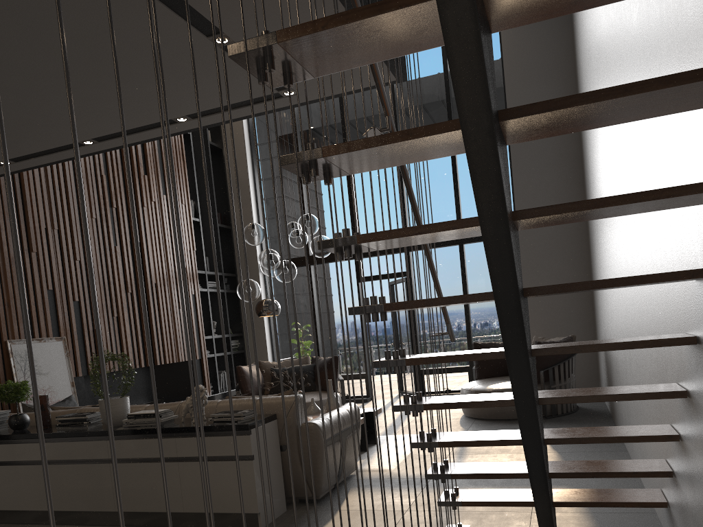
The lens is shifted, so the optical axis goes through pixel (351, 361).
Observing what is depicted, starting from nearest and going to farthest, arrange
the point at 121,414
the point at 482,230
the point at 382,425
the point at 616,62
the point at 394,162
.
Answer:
1. the point at 482,230
2. the point at 394,162
3. the point at 616,62
4. the point at 121,414
5. the point at 382,425

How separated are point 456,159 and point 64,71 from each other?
9053mm

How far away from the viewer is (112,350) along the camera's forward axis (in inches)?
283

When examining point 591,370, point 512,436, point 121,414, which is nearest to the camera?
point 512,436

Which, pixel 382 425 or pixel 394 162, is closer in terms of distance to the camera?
pixel 394 162

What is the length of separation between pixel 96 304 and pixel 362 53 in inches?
41.9

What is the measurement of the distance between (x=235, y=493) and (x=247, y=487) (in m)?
0.10

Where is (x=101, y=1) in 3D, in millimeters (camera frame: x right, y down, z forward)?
(-999, -1438, 2398)

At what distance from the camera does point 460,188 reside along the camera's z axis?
9312mm

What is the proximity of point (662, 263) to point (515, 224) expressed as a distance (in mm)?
1189

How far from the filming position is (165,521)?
4.17m

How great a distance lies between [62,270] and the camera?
21.5 ft

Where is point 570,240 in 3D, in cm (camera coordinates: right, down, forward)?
(313, -173, 861)

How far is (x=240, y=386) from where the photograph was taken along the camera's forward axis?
797 cm

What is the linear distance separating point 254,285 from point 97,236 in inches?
94.7

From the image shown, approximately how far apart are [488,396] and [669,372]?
826 mm

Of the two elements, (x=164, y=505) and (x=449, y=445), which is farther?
(x=164, y=505)

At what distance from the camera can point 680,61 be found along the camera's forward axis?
79.2 inches

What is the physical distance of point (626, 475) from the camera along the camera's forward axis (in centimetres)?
286

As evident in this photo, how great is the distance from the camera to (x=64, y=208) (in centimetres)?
661

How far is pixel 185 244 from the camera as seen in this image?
8703 millimetres

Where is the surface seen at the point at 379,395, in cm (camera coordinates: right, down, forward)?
(50, 61, 1063)

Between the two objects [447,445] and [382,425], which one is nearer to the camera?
[447,445]
